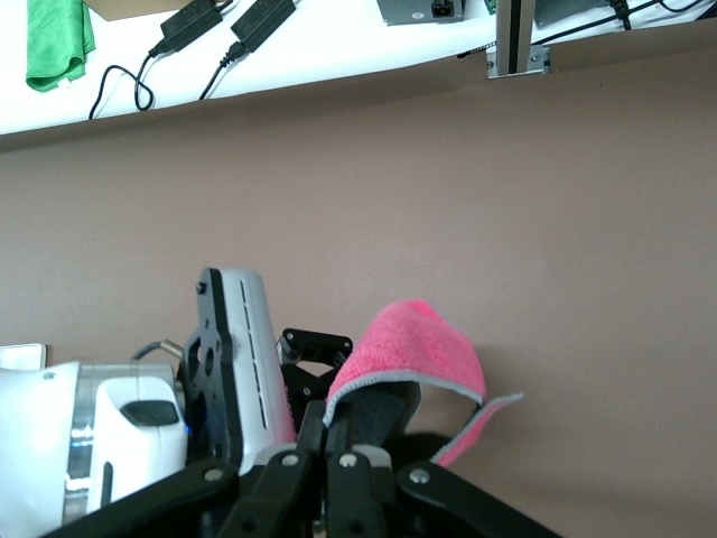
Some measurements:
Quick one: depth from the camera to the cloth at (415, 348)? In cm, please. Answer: about 16.4 cm
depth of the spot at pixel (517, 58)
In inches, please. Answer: about 21.9 in
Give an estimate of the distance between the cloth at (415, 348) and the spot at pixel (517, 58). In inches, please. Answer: about 20.8 in
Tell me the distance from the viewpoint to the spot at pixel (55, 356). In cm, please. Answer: about 74.8 cm
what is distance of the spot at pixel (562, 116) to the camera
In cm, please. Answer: about 56.2 cm
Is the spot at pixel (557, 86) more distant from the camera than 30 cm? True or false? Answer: true
